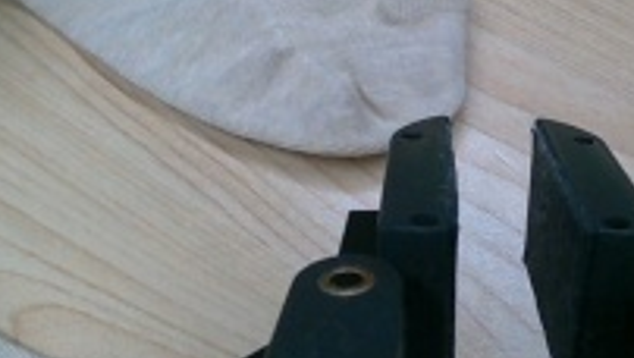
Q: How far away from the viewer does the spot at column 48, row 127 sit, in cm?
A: 19.1
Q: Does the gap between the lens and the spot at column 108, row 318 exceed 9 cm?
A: yes
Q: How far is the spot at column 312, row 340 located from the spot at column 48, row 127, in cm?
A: 14.9
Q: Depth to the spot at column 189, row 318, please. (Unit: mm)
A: 158
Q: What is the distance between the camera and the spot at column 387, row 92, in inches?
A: 6.9
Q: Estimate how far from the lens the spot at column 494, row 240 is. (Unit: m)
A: 0.156
